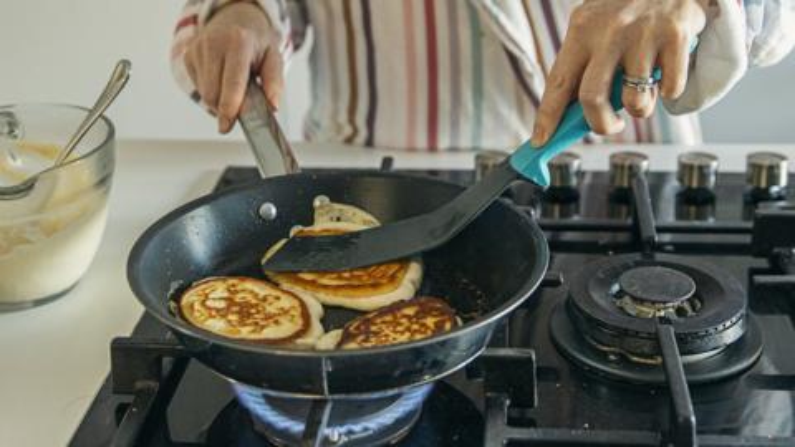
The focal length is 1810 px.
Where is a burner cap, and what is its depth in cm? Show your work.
Pixel: (651, 297)
Opposite edges: (568, 300), (744, 310)
Size in pixels = sqrt((744 - 568)^2 + (310 - 300)^2) = 176 px
Real size ≈ 11.5 cm
Depth = focal length * real size / size in pixels = 1810 * 11.5 / 176 = 118.3 cm
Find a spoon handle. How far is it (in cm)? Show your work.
Pixel: (98, 108)
Opposite edges: (57, 164), (130, 63)
Size in pixels = sqrt((130 - 57)^2 + (164 - 63)^2) = 125 px
Real size ≈ 8.8 cm
Depth = focal length * real size / size in pixels = 1810 * 8.8 / 125 = 127.4 cm
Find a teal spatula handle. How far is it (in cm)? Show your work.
Pixel: (562, 138)
Opposite edges: (519, 173), (658, 68)
Size in pixels = sqrt((658 - 519)^2 + (173 - 68)^2) = 174 px
Real size ≈ 11.3 cm
Depth = focal length * real size / size in pixels = 1810 * 11.3 / 174 = 117.5 cm
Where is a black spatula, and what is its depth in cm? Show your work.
Pixel: (439, 219)
Opposite edges: (267, 269), (658, 76)
Size in pixels = sqrt((658 - 267)^2 + (269 - 76)^2) = 436 px
Real size ≈ 29.5 cm
Depth = focal length * real size / size in pixels = 1810 * 29.5 / 436 = 122.5 cm
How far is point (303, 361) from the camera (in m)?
1.020
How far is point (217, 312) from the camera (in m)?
1.164
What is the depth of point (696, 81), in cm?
127.2
